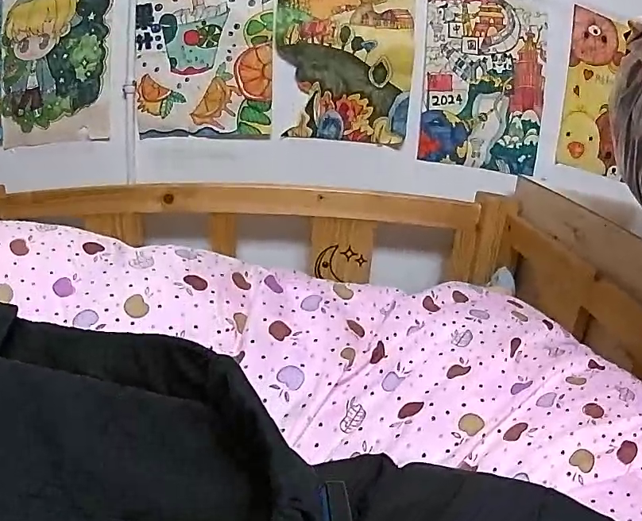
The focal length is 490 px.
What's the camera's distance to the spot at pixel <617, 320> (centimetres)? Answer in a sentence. The estimated depth of the spot at pixel <617, 320> from the camera is 54.3 centimetres.
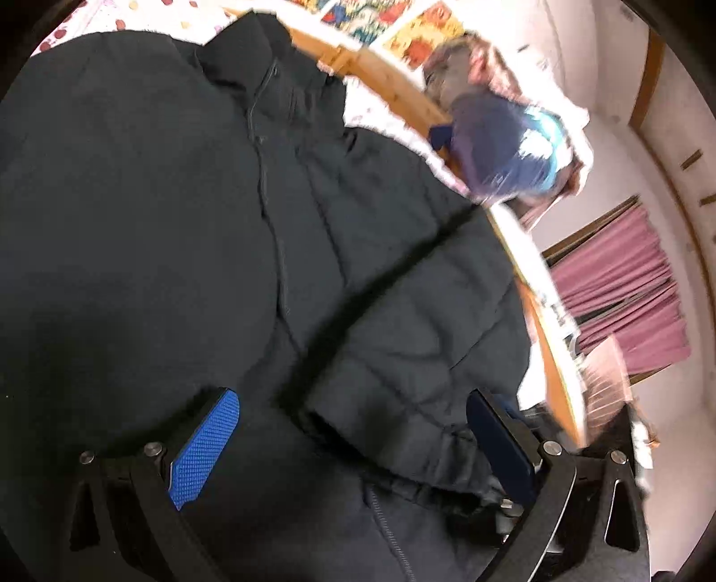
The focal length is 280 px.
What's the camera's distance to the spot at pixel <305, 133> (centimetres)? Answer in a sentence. The estimated depth of the spot at pixel <305, 133> from the camera is 26.3 centimetres.
